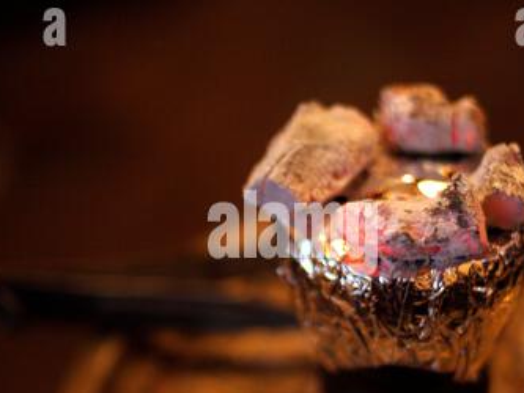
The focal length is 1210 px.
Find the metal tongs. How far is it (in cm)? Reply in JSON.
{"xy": [132, 297], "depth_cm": 48.3}
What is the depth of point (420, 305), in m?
0.364
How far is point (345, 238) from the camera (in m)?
0.367
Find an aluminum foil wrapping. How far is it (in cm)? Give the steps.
Pixel: (411, 310)
Edge pixels: (301, 319), (518, 294)
Apparent span = √((518 - 301)² + (319 - 294)²) = 218 px
Physical span ≈ 6.7 cm
Distance from the camera = focal length × physical span / apparent span = 1210 × 6.7 / 218 = 37.2 cm
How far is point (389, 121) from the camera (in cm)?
40.3
